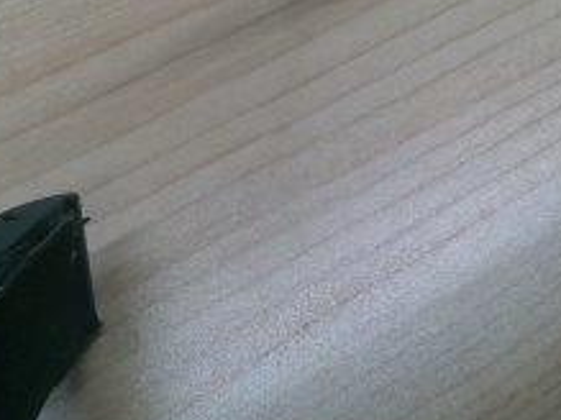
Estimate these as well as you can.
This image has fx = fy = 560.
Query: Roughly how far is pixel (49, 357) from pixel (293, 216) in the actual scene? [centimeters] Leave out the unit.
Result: 4.8
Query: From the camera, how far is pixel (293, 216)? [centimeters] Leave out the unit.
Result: 10.6
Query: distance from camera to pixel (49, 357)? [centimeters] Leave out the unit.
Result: 7.6
